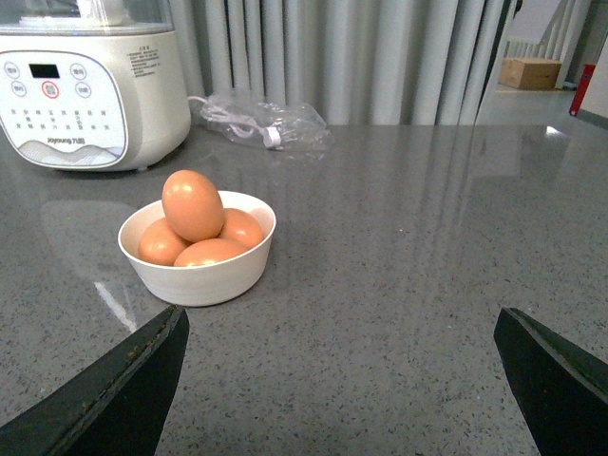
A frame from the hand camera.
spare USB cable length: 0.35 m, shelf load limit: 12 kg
Query: distance from camera to the bowl at <204, 280>?
Result: Somewhere near 25.2 centimetres.
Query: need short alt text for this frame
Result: Bowl of eggs on a dark table
Query: Along the viewing direction, how far away is the spot at <27, 23>?
Result: Roughly 43.3 centimetres.
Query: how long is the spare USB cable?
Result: 0.35 m
Query: Need depth of the egg at <193, 204> from the camera.
Result: Looks like 26.8 centimetres.
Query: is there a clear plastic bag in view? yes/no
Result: Yes, toward the back
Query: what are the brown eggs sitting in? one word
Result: Bowl
